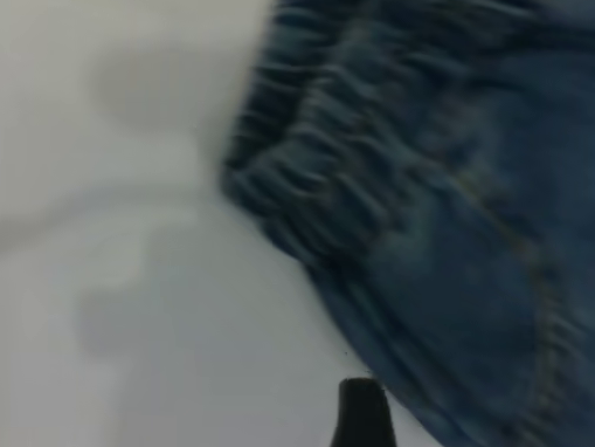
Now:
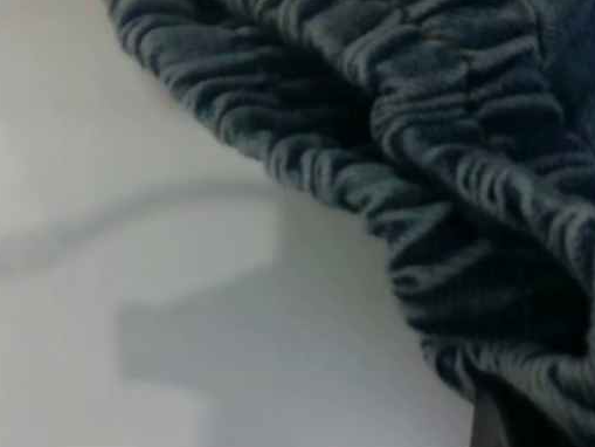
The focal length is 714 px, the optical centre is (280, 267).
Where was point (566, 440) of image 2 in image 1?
on the gripper
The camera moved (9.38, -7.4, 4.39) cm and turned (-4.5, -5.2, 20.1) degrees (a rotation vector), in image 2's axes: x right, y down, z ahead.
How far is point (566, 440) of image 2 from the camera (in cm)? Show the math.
Match in image 1: it moves with the camera, so can't triangulate
Depth by eye ≈ 10.2 cm
